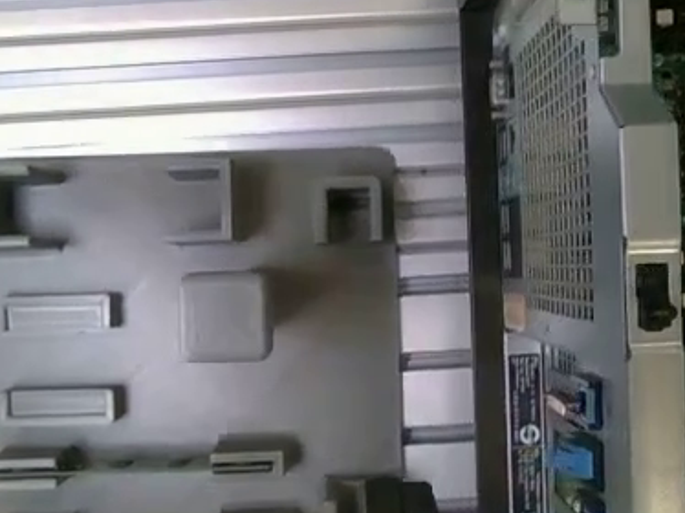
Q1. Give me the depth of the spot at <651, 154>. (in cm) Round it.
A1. Its depth is about 21 cm.

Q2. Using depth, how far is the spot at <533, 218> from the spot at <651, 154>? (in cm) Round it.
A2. My estimate is 10 cm.

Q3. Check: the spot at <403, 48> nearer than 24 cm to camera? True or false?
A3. False.

